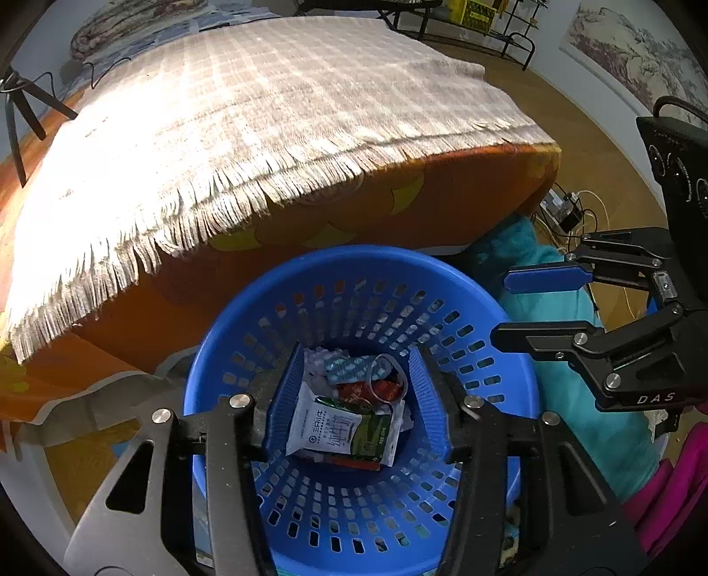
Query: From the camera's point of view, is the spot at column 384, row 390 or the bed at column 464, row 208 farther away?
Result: It would be the spot at column 384, row 390.
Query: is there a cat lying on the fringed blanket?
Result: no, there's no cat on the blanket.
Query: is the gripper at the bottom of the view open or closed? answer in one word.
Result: open
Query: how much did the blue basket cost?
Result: i can't tell what the basket cost from a photo.
